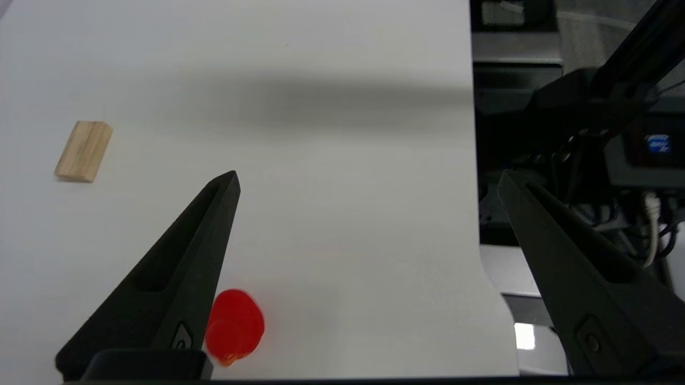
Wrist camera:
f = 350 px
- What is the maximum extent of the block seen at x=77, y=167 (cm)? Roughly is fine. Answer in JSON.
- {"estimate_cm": 6}
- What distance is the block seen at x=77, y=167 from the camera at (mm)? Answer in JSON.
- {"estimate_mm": 322}
